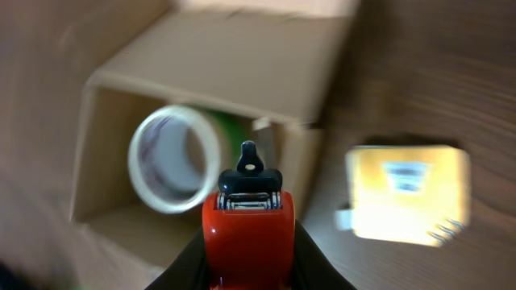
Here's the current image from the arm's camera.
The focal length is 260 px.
- Would the left-right distance between the tape roll seen at <172, 188> and the yellow notepad seen at <409, 180> start shrinking if the tape roll seen at <172, 188> rolled toward the left of the picture?
[A] no
[B] yes
- [A]
- If the yellow notepad seen at <409, 180> were dragged vertically to the bottom of the photo, would the bottom-left quarter contain it?
[A] yes
[B] no
- [B]
